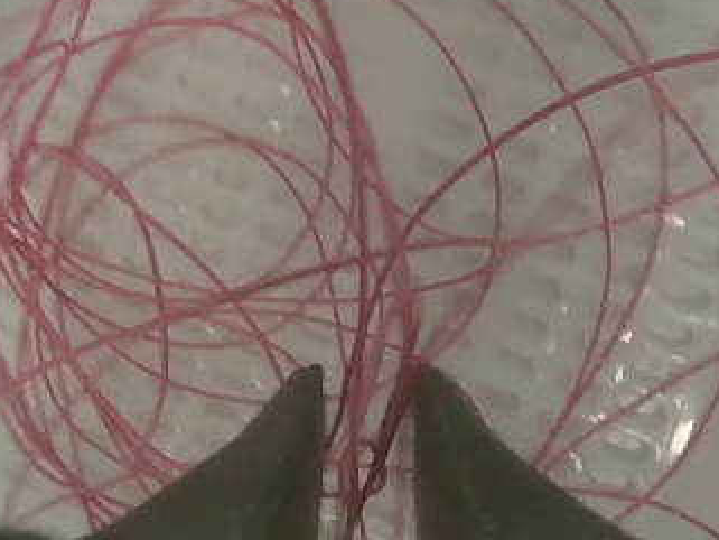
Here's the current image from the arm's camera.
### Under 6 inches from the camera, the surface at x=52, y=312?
no

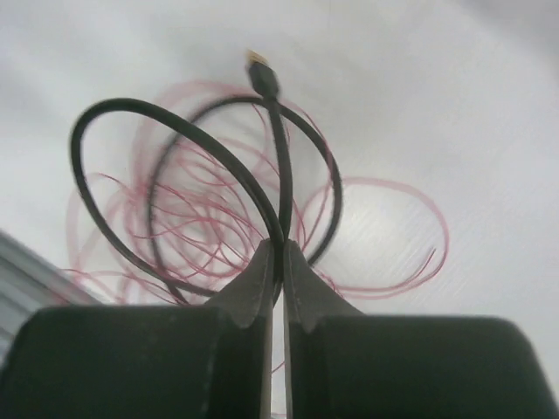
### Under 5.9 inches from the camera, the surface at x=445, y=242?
no

